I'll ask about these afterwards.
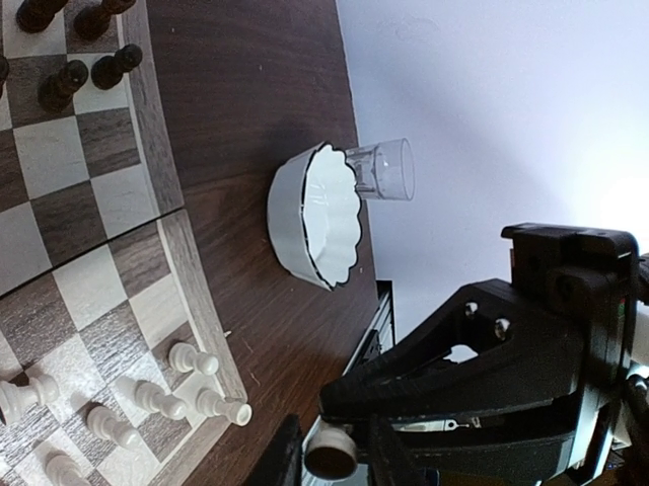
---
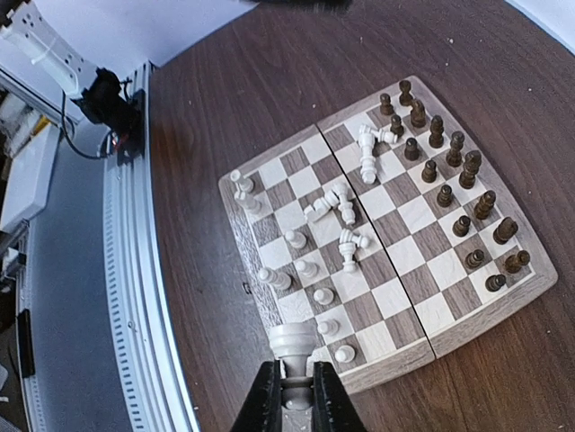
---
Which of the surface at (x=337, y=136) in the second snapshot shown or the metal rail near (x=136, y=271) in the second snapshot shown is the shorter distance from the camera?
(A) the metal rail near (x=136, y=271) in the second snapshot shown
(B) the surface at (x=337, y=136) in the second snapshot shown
(B)

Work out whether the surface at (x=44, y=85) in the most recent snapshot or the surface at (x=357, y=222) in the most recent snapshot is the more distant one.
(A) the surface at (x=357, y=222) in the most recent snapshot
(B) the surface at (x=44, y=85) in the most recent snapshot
(B)

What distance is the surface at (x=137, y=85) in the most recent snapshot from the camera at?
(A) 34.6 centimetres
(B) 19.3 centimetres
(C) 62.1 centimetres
(C)

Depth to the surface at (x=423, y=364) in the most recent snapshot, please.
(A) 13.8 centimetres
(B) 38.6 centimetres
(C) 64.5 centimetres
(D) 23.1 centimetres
(D)

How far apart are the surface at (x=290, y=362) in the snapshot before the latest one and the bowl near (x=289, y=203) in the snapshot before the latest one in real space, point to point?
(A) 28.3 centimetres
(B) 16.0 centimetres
(B)

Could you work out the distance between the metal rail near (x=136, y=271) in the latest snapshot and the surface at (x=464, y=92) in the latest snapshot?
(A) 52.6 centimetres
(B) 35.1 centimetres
(A)

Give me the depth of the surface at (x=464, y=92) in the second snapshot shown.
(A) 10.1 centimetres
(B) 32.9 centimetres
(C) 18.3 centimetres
(B)

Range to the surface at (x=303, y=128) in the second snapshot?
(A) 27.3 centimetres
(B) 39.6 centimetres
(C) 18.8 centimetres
(B)

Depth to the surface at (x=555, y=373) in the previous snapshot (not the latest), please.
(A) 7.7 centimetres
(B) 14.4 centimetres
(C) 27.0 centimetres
(A)

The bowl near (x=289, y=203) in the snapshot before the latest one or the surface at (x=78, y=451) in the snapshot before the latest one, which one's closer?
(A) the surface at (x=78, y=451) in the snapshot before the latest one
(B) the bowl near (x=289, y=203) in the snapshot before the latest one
(A)

